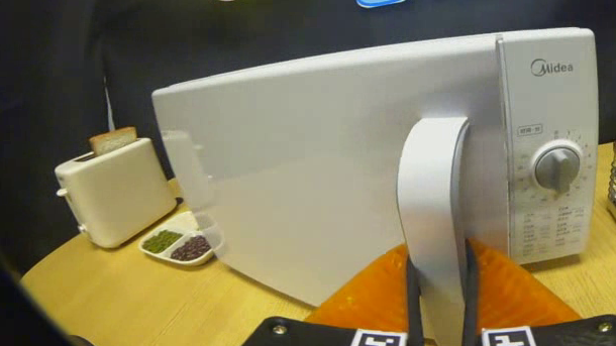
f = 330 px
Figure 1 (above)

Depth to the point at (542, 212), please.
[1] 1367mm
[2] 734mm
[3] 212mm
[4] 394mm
[3] 212mm

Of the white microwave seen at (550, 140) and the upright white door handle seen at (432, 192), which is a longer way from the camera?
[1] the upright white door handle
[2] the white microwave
[2] the white microwave

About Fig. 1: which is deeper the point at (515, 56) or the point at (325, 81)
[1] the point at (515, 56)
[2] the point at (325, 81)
[1] the point at (515, 56)

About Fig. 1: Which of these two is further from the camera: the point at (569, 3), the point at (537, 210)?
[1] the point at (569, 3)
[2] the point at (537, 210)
[1] the point at (569, 3)

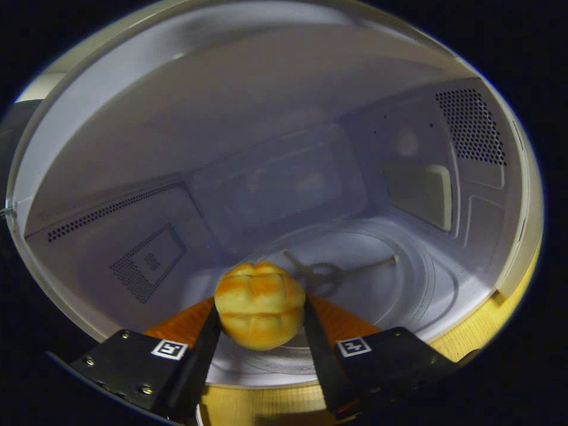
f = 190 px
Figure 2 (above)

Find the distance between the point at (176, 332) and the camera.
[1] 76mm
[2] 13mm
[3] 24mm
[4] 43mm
[1] 76mm

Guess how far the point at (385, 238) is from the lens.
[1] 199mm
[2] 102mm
[1] 199mm

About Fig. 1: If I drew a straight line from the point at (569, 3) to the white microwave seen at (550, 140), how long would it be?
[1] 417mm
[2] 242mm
[1] 417mm

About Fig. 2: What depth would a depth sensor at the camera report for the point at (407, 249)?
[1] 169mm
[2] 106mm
[1] 169mm

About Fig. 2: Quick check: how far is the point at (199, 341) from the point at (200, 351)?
7mm

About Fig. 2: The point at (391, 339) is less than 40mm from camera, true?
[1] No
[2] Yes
[1] No

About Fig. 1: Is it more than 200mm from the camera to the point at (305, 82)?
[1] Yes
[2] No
[2] No

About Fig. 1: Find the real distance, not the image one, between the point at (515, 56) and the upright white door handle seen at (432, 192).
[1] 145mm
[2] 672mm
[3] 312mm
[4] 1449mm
[1] 145mm

